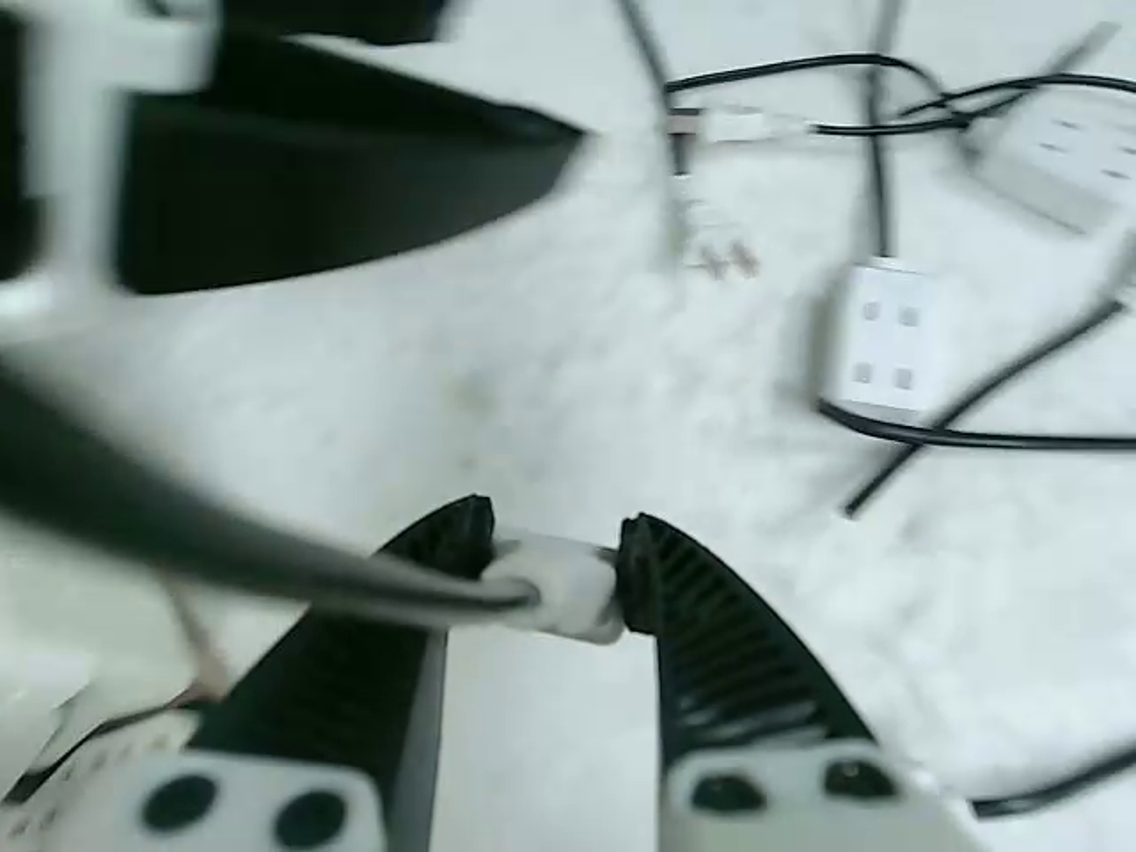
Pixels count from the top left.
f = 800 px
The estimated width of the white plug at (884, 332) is 0.03 metres.
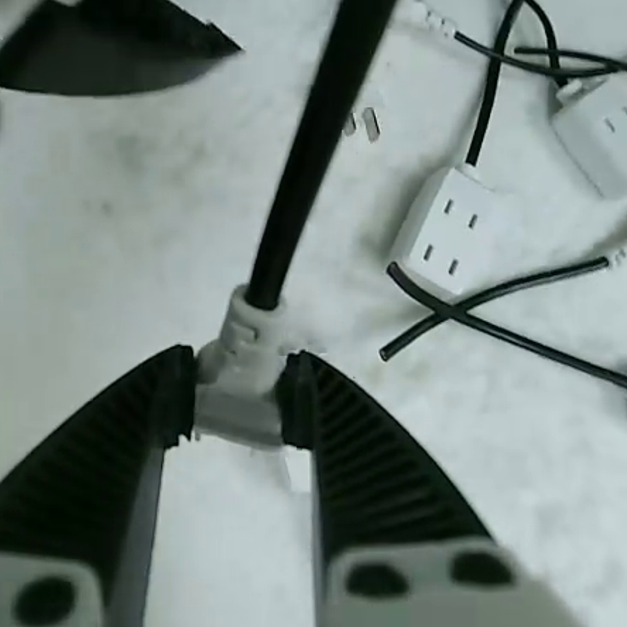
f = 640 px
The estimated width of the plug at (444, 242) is 0.04 metres.
